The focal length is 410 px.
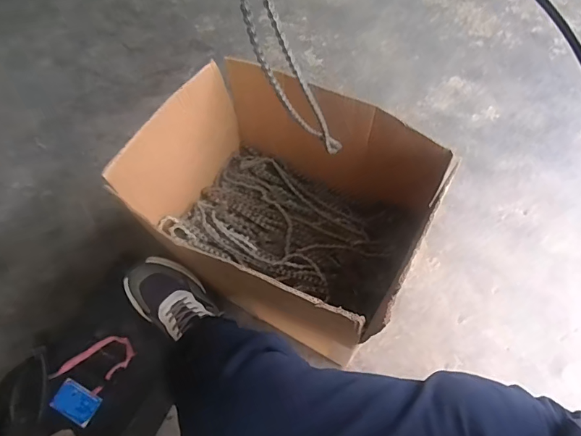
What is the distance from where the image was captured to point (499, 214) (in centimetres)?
97.0

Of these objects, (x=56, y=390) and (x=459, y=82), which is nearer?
(x=56, y=390)

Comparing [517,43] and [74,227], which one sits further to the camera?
[517,43]

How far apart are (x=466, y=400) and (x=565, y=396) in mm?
635

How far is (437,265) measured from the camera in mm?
934

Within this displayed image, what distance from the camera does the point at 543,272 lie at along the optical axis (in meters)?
0.88

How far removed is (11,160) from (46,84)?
0.30 metres

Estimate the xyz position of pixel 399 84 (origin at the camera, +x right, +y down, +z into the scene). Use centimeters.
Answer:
(31.1, -38.2, 116.2)

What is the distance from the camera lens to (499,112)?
1089mm

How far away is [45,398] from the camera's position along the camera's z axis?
695 millimetres

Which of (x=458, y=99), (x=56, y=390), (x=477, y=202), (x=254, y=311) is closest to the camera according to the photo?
(x=56, y=390)

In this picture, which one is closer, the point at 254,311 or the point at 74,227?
the point at 254,311

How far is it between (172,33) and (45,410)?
1075 millimetres

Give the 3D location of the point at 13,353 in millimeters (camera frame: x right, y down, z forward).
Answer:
(-609, 299, 900)

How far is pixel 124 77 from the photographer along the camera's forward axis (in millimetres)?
1225

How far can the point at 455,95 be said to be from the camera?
1.14m

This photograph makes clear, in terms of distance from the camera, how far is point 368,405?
1.177 ft

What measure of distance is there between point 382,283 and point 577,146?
2.304 feet

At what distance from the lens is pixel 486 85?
1.14 meters

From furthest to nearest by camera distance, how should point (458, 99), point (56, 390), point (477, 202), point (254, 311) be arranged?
point (458, 99), point (477, 202), point (254, 311), point (56, 390)

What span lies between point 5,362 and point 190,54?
3.060 ft

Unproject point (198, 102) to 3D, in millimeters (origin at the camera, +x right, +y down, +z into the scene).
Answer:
(-164, -207, 732)

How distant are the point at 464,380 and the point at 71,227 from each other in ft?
3.15
